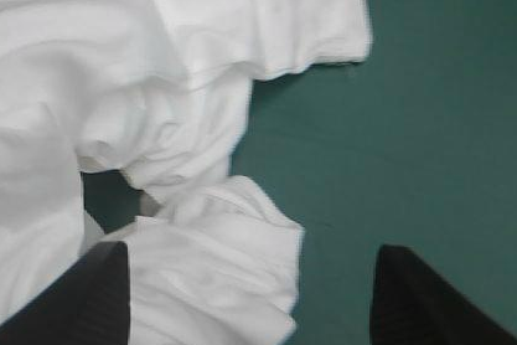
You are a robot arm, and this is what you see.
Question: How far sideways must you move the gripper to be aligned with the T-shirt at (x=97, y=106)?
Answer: 58 millimeters to the left

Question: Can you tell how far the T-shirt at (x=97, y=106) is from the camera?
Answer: 237 millimeters

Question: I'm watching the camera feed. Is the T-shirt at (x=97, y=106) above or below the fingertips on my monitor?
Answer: above

